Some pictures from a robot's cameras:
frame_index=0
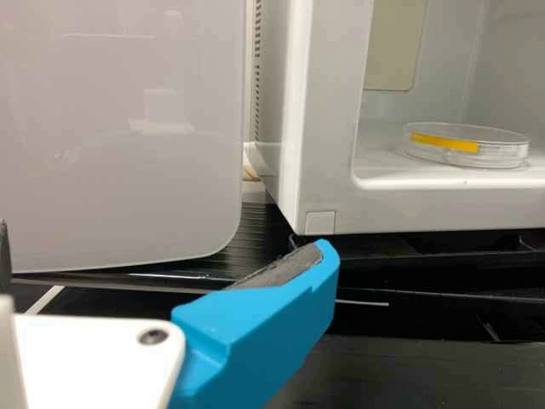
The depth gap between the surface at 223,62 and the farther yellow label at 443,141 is 2.6 inches.
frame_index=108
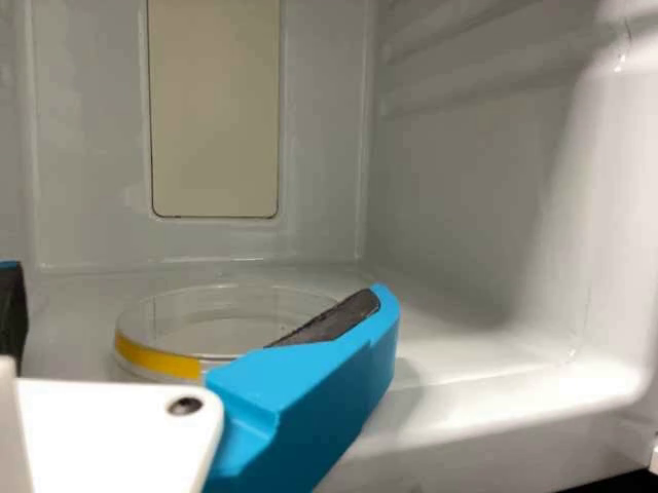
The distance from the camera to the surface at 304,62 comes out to 13.5 inches.
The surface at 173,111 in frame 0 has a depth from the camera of 9.0 inches.
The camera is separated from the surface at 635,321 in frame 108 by 7.0 inches.
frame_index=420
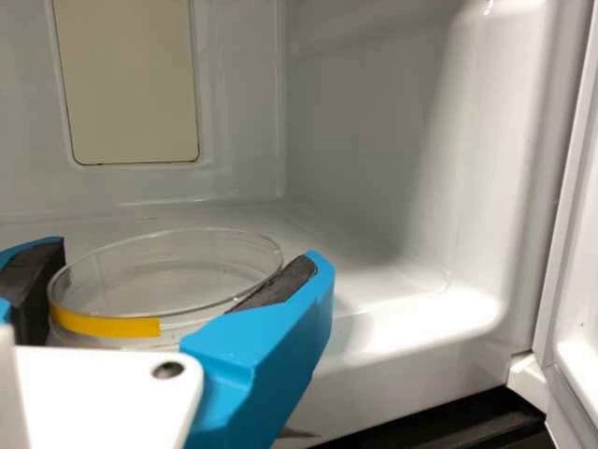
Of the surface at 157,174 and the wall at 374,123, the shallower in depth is the wall at 374,123.
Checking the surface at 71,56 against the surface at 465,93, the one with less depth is the surface at 465,93.
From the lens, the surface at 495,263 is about 6.9 inches away.
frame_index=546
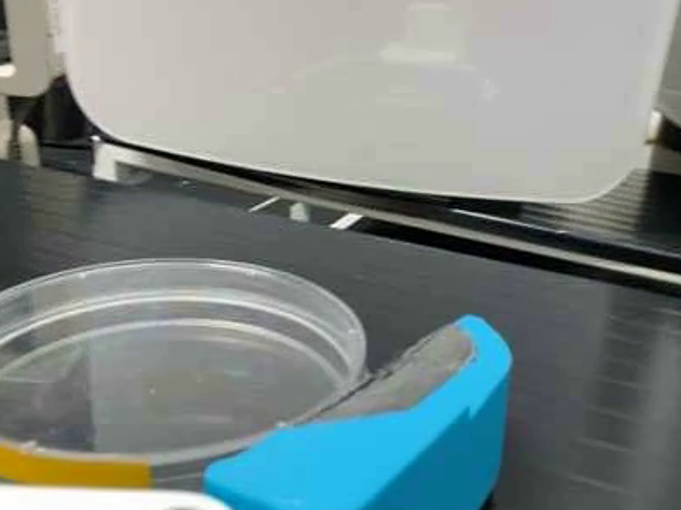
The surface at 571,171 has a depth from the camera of 13.2 inches.
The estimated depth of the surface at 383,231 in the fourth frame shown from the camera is 14.5 inches.
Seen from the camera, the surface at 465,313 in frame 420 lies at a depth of 7.0 inches.
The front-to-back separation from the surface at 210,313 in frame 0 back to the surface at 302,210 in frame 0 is 6.0 inches.
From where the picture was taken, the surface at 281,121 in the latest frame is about 14.0 inches away.
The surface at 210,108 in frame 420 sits 14.2 inches from the camera.
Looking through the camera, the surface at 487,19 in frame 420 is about 6.6 inches away.
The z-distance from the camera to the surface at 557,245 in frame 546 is 13.3 inches.
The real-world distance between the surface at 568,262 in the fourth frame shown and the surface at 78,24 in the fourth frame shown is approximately 9.6 inches.
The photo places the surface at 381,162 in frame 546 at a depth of 13.8 inches.
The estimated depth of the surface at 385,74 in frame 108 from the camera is 14.0 inches.
